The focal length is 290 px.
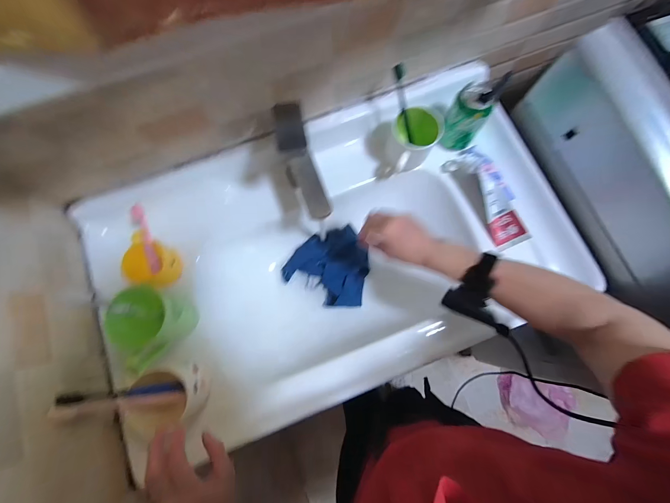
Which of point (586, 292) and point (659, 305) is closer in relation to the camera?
point (586, 292)

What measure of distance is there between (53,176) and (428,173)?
65.0cm

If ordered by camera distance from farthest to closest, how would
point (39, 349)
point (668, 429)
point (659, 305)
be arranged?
point (659, 305) → point (39, 349) → point (668, 429)

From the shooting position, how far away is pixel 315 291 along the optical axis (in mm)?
634

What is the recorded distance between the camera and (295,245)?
625 millimetres

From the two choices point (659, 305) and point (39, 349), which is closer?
point (39, 349)

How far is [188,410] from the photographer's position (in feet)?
1.303

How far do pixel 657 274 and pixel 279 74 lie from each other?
23.75 inches

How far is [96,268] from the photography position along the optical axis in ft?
1.579

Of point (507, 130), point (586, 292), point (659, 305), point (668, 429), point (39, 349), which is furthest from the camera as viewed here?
point (507, 130)

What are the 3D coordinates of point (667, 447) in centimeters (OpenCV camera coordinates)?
(21.7, 12.8, 19.0)

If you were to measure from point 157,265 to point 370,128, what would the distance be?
0.445 m

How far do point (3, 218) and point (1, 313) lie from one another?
135 mm

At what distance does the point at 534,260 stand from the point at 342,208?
1.249 feet

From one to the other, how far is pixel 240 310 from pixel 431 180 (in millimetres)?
460

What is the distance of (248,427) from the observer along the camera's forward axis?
0.461 metres

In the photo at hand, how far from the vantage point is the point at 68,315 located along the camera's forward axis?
0.418 meters

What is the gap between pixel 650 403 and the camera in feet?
0.702

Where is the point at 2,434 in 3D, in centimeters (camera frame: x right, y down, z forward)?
(-34.2, 18.8, 29.9)

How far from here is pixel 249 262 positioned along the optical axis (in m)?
0.595

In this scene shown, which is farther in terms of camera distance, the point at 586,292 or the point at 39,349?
the point at 39,349

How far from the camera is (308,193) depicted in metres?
0.478

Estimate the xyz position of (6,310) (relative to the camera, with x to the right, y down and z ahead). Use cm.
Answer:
(-37.9, 6.8, 33.5)
